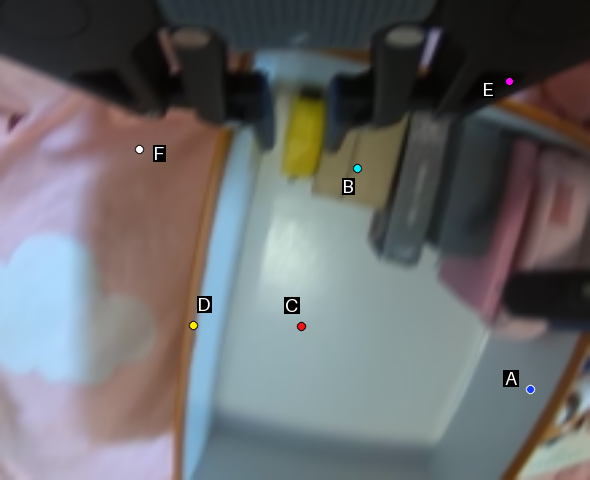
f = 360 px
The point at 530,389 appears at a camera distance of 19.2 cm.
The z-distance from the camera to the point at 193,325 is 16.3 cm.
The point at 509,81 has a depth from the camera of 6.4 cm.
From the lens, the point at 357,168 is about 19.6 cm away.
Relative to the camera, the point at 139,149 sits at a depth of 20.0 cm.
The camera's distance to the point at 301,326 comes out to 27.5 cm.
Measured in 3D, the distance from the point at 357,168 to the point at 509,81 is 13.2 cm.
